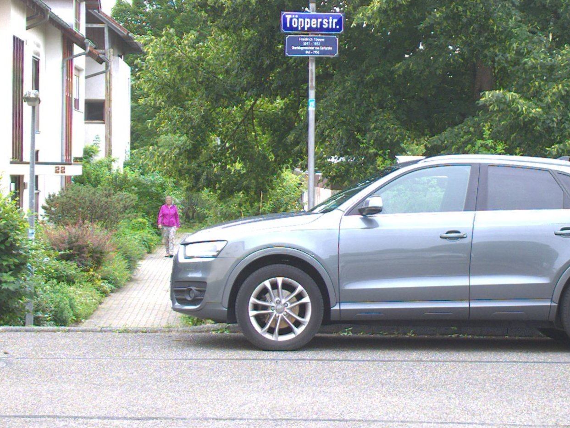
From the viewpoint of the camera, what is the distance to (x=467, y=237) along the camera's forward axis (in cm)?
1239

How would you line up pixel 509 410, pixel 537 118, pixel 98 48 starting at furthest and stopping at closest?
pixel 98 48 → pixel 537 118 → pixel 509 410

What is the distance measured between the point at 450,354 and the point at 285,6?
21.3 ft

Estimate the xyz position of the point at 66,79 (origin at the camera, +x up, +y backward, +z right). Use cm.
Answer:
(426, -4992, -694)

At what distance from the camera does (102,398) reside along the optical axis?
9.84 meters

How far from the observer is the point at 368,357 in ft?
39.5

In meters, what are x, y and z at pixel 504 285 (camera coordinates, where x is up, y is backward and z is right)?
(-0.56, -12.38, 1.72)

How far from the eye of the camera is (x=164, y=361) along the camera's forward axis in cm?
1172

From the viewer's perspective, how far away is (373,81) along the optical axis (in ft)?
60.0

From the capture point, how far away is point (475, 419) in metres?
9.30

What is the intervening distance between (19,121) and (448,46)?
2378 centimetres

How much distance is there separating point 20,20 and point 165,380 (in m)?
29.1

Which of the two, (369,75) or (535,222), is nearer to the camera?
(535,222)

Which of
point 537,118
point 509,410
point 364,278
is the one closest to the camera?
point 509,410

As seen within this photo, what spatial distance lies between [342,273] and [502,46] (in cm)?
433

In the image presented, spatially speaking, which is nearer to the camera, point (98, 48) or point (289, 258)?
point (289, 258)

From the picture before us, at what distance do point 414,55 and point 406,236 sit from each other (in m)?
6.34

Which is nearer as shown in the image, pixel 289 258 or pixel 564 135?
pixel 289 258

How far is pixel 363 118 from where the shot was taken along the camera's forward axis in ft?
59.4

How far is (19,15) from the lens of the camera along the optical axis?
126 feet

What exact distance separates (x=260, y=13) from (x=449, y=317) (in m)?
6.64

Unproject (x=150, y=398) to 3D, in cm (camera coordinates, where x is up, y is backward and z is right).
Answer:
(-116, -1001, -86)

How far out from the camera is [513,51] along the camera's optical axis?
51.4ft
